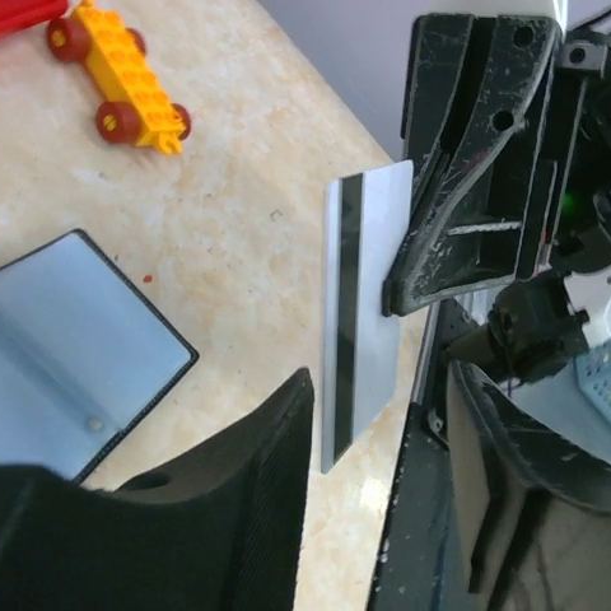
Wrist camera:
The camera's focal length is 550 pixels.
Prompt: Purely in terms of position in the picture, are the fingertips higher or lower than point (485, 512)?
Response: Higher

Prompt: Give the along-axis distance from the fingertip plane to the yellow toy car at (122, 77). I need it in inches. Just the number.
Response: 10.6

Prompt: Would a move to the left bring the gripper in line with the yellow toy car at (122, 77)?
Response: Yes

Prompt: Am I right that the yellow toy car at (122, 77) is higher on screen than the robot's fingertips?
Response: Yes

